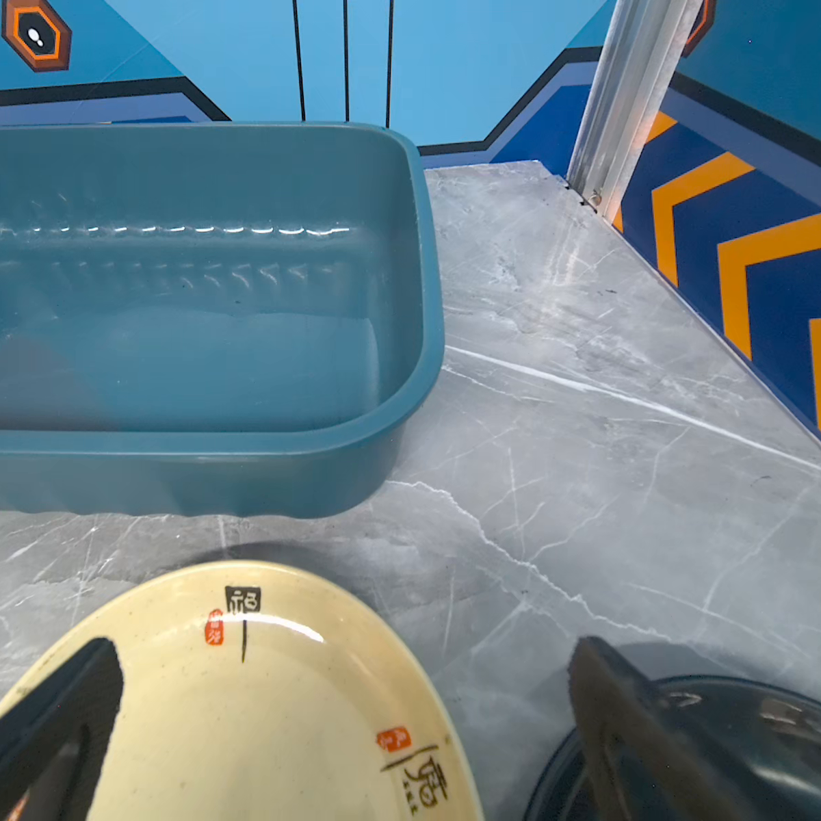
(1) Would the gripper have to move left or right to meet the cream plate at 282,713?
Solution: Left.
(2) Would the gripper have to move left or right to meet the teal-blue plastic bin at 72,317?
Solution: Left.
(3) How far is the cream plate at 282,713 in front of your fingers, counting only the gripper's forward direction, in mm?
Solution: Approx. 32 millimetres.
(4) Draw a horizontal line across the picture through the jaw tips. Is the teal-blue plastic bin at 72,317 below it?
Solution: No.
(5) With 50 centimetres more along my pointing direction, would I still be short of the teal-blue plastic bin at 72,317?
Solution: No.
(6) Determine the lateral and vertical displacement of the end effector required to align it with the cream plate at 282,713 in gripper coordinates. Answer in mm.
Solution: Left by 19 millimetres and down by 71 millimetres.
